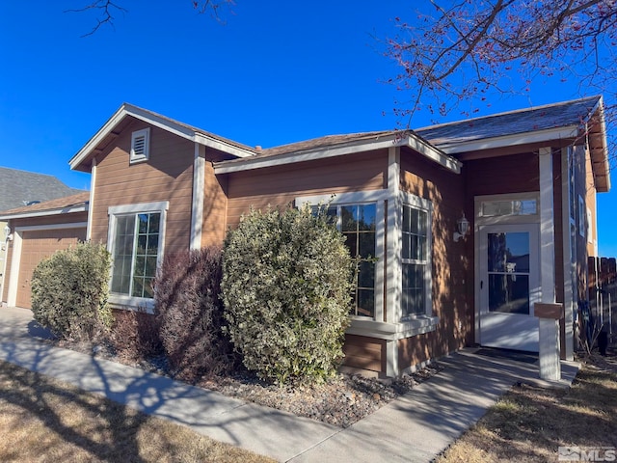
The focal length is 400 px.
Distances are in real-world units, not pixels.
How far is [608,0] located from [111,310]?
943 cm

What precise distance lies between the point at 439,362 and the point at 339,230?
8.92 feet

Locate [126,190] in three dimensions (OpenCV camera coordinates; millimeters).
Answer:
(-3889, -877, 8594)

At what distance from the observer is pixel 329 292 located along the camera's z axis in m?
4.92

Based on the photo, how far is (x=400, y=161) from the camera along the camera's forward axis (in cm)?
566

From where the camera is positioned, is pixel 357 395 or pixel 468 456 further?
pixel 357 395

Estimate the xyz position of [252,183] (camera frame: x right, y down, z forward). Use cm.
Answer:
(-102, -87, 729)

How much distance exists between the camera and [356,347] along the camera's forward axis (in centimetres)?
566

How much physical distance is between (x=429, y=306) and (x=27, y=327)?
29.0ft

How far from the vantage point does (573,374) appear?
5.64 meters

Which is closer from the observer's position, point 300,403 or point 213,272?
point 300,403

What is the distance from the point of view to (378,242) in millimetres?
5566

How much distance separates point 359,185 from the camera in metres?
5.86

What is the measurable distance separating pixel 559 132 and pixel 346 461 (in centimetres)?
486

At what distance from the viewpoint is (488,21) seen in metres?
4.55

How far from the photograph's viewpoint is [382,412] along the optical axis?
436 centimetres

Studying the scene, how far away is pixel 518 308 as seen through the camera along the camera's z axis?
720 cm

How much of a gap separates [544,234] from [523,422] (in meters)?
2.67

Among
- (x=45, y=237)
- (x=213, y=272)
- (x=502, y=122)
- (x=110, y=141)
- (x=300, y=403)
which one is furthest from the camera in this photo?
(x=45, y=237)

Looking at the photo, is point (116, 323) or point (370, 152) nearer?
point (370, 152)

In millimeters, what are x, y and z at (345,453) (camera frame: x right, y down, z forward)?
(312, 1865, 3371)

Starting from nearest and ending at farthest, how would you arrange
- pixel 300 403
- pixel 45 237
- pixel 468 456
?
pixel 468 456
pixel 300 403
pixel 45 237

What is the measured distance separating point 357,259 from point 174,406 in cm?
278
